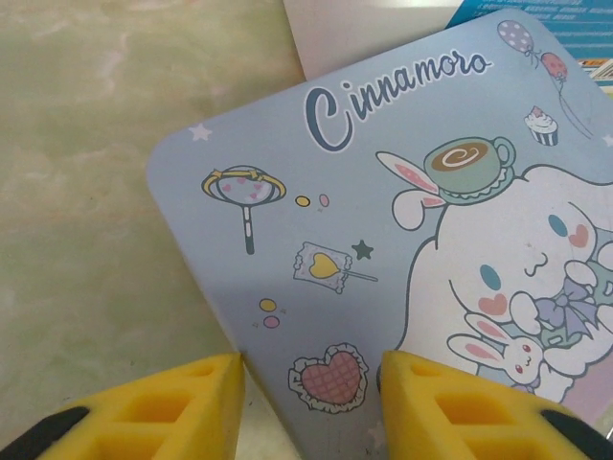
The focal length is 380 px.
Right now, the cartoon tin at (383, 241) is 36 millimeters from the gripper tips.
